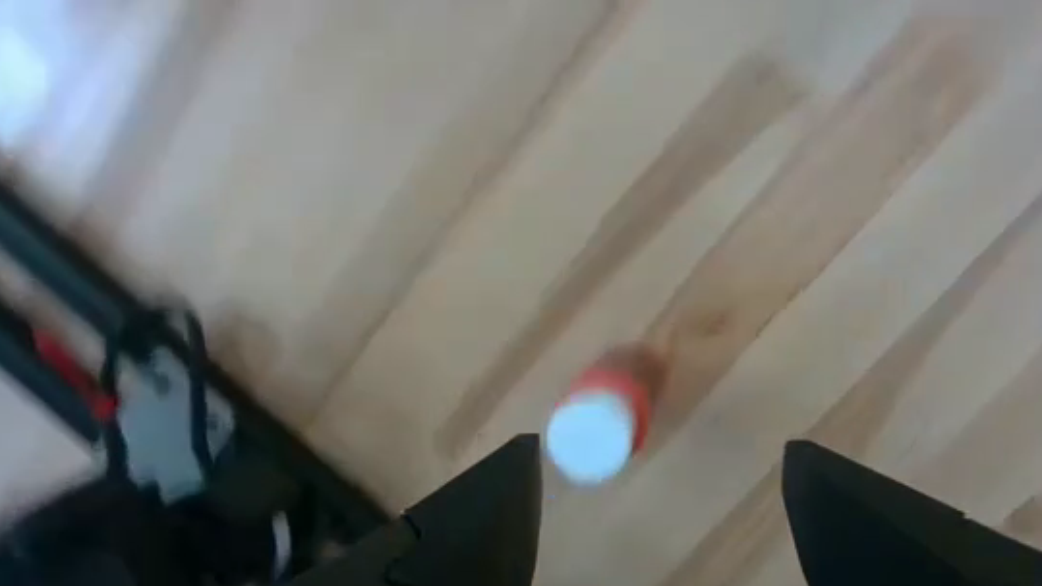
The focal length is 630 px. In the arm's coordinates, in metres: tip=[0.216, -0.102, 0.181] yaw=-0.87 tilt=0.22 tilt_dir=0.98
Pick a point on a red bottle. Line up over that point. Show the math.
Red bottle: at (602, 420)
Spot straight below the gripper: (655, 343)
Offset right in the image ≈ -0.017 m
Offset up in the image ≈ -0.013 m
Image right, in the arm's axes = (cos(yaw), sin(yaw)) = (cos(-0.87), sin(-0.87)) = (0.645, -0.764)
Image up, in the arm's axes = (-sin(yaw), cos(yaw)) = (0.764, 0.645)
Move = offset right * image right + offset up * image up = -0.017 * (0.645, -0.764) + (-0.013) * (0.764, 0.645) = (-0.021, 0.005) m
New position = tip + move = (0.216, -0.102) + (-0.021, 0.005) = (0.195, -0.097) m
Distance to move = sqrt((-0.021)^2 + 0.005^2) = 0.022 m
Lined up already (within 0.02 m)? 0.022 >= 0.02, so no
